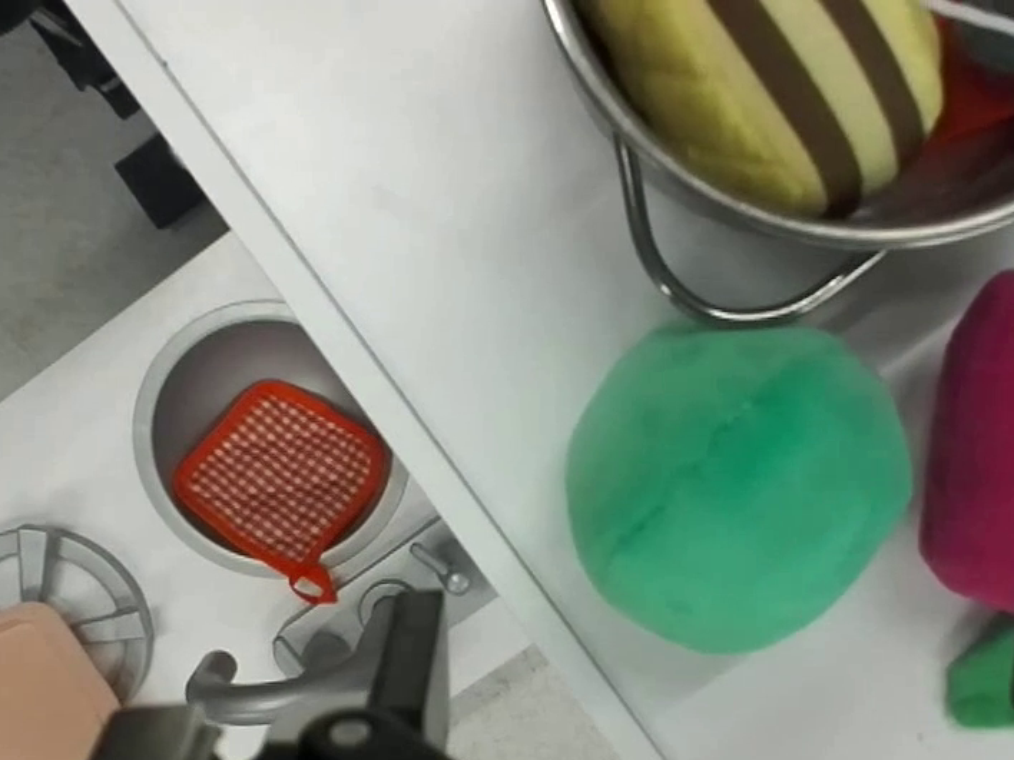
Can you estimate how wide the green plush toy at pixel <738, 481> actually is? (in mm) 61 millimetres
